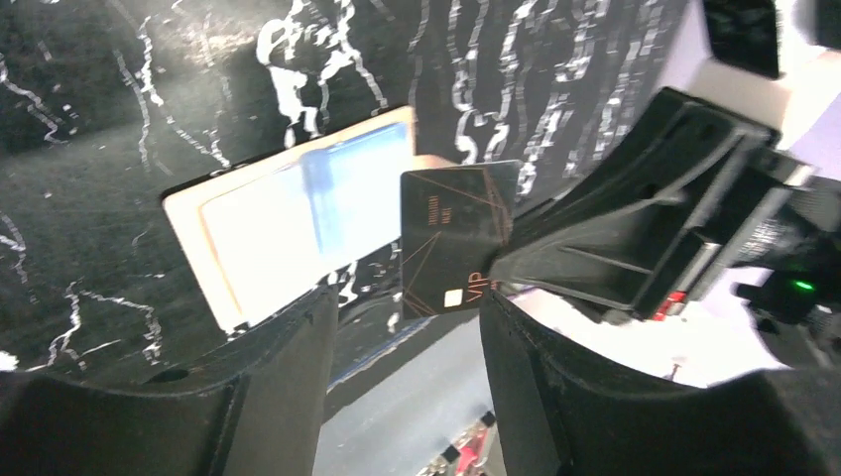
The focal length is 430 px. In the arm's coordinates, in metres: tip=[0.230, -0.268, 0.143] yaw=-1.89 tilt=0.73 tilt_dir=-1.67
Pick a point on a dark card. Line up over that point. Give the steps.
Dark card: pixel (456, 198)
Spot straight below the gripper: (243, 150)
Error right in the image ≈ 0.051 m
Error up in the image ≈ 0.003 m
Image right, in the arm's axes = (cos(yaw), sin(yaw)) = (cos(-1.89), sin(-1.89)) = (-0.314, -0.949)
Image up, in the arm's axes = (-sin(yaw), cos(yaw)) = (0.949, -0.314)
Move = error right × image right + error up × image up = 0.051 × (-0.314, -0.949) + 0.003 × (0.949, -0.314) = (-0.013, -0.049) m
Goal = tip + move = (0.230, -0.268) + (-0.013, -0.049) = (0.217, -0.317) m
Length of the move = √((-0.013)² + (-0.049)²) = 0.051 m
Lined up already (within 0.02 m)? 0.051 ≥ 0.02, so no
